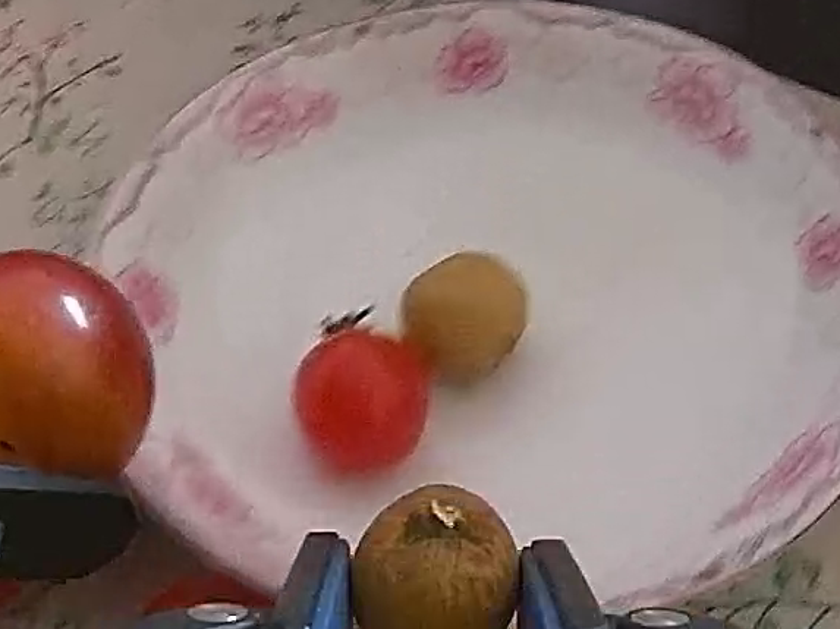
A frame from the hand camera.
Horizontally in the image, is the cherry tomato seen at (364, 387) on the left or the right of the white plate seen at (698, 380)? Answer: Left.
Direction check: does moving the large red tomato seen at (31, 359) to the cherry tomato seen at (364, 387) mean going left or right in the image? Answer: Right.
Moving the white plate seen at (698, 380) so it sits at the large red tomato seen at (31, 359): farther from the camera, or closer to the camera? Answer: Closer.
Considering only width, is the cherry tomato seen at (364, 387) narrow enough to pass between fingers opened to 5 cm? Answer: Yes.
